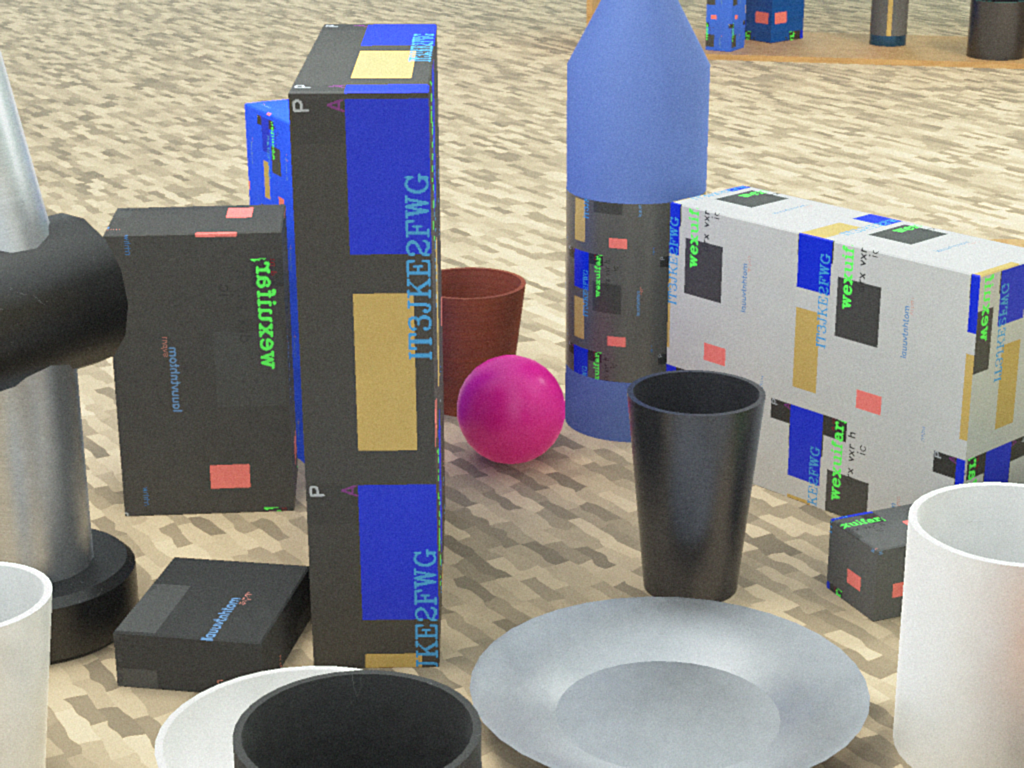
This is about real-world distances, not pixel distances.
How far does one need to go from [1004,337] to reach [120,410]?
0.487 meters

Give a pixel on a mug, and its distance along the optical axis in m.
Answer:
[963,630], 0.760 m

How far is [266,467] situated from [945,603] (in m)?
0.437

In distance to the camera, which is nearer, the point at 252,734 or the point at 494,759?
the point at 252,734

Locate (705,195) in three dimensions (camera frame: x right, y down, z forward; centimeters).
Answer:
(11.7, -11.4, 111.7)

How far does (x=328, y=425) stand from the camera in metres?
0.846

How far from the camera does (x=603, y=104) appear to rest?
1106 millimetres

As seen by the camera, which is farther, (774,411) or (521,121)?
(521,121)

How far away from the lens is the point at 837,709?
81.9cm

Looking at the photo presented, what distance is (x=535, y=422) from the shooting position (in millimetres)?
1103

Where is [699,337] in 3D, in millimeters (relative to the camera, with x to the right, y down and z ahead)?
(113, -28, 1109)

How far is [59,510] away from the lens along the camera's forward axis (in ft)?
2.922

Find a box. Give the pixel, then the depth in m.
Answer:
[205, 360], 1.034 m

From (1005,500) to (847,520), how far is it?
0.139 m

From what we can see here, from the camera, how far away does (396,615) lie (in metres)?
0.878

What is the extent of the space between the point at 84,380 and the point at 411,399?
51.3cm

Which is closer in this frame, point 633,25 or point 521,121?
point 633,25

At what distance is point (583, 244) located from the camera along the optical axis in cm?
114.4

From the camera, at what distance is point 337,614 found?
878 mm
